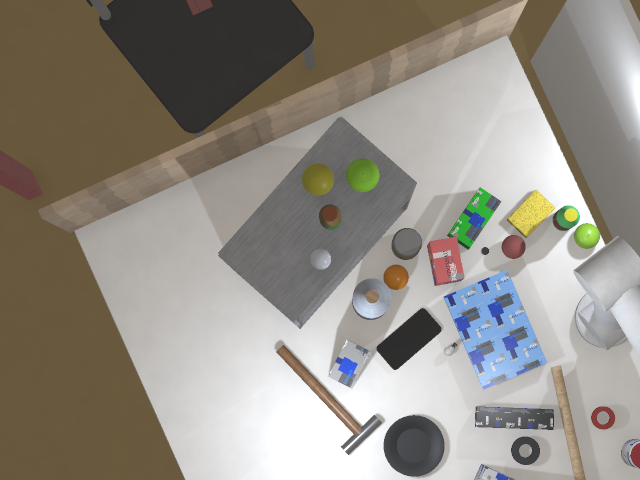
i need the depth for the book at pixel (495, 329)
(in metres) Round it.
4.5 m
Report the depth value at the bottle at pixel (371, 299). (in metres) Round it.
4.2 m
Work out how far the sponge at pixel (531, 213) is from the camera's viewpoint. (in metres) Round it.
4.5 m
